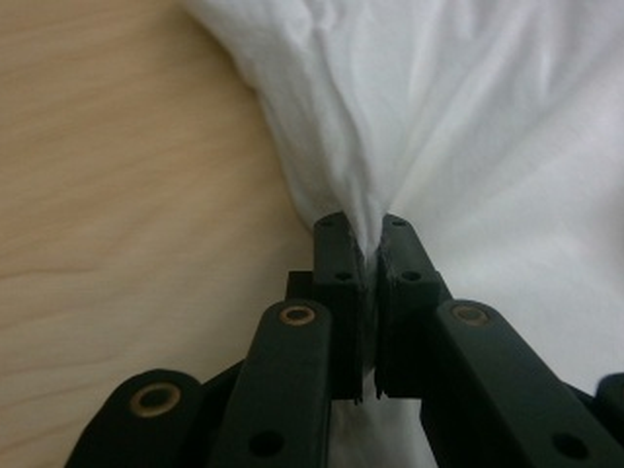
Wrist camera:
<question>distance camera the point at [82, 67]</question>
<answer>0.148 meters from the camera.</answer>
<question>checking depth order, the point at [178, 127] or the point at [506, 330] nearer the camera?</question>
<answer>The point at [506, 330] sits closer.</answer>
<question>Depth of the point at [504, 166] from the viewer?</question>
<answer>Maybe 0.127 meters.</answer>
<question>Let me know the depth of the fabric seen at [492, 147].</question>
<answer>Around 0.130 meters.</answer>
<question>How far away does the point at [574, 279] sit from the point where this was shot?</question>
<answer>Approximately 0.117 meters.</answer>
<question>How far away from the viewer does the point at [311, 273] sit?</question>
<answer>About 0.088 meters.</answer>
<question>What is the Euclidean distance between the point at [597, 340] and the fabric seen at [492, 147]?</question>
<answer>0.062 meters or so.</answer>
<question>The point at [82, 67] is how far from the point at [178, 127]?</question>
<answer>0.042 meters</answer>
